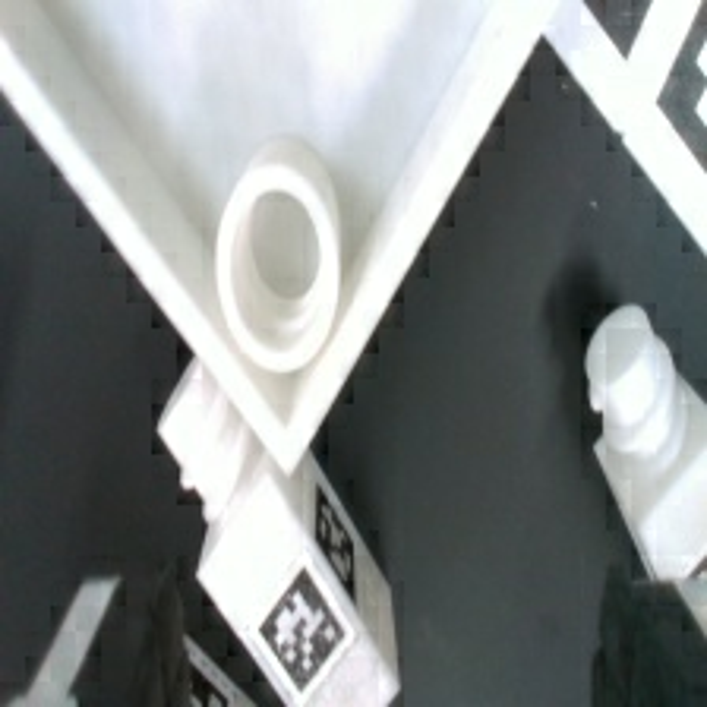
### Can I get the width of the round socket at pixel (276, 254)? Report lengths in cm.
About 3.3 cm.

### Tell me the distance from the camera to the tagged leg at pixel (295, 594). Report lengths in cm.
About 16.4 cm.

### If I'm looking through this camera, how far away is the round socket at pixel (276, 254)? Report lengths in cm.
About 16.3 cm.

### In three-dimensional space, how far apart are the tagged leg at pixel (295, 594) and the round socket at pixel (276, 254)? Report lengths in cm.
About 6.3 cm.

